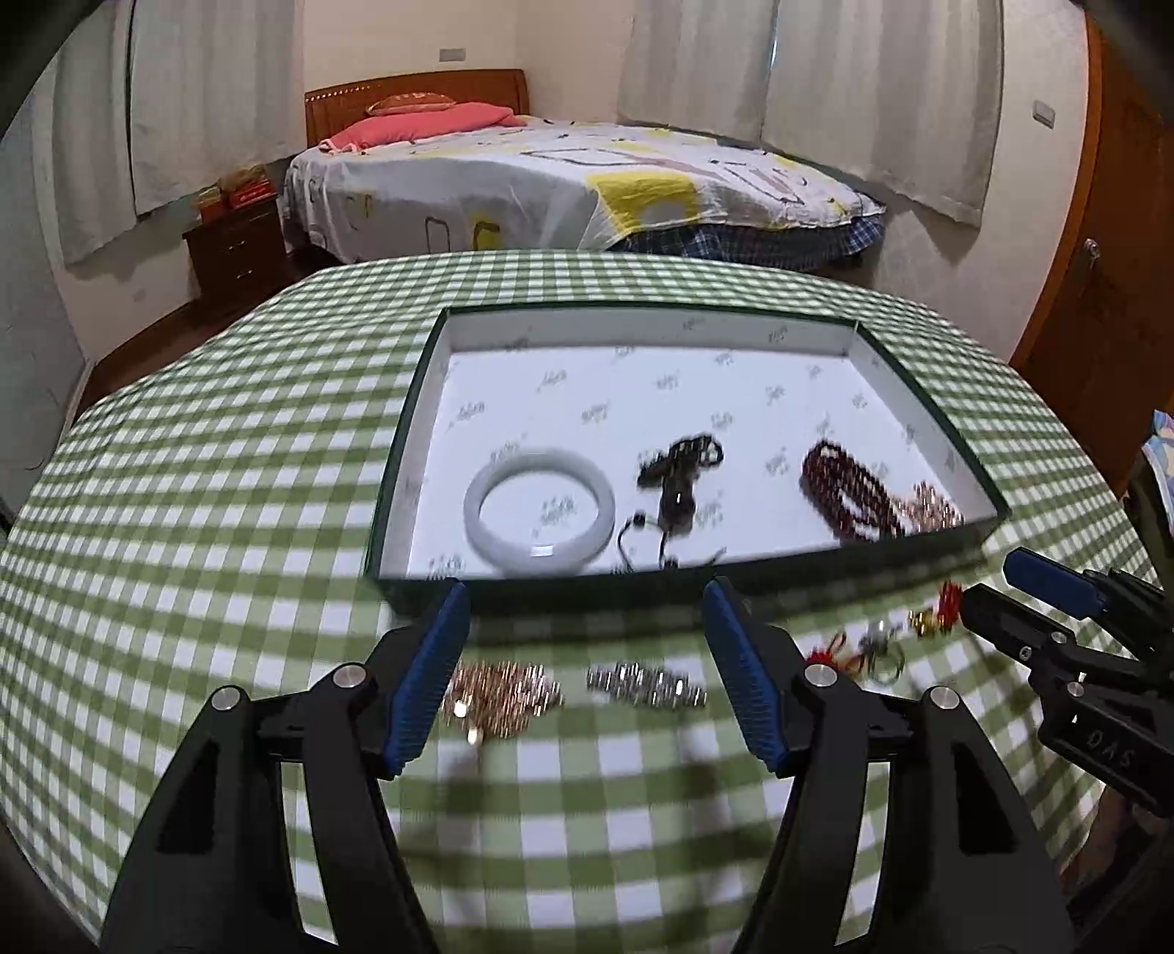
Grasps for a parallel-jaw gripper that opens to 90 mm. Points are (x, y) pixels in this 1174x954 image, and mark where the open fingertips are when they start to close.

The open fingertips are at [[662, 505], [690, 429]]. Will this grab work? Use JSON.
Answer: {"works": false, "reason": "finger_hits_object"}

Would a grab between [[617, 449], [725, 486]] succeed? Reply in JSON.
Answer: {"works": true}

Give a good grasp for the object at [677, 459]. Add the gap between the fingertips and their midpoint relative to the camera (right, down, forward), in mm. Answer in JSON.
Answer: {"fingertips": [[629, 454], [714, 489]], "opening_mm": 47, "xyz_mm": [43, -1, 227]}

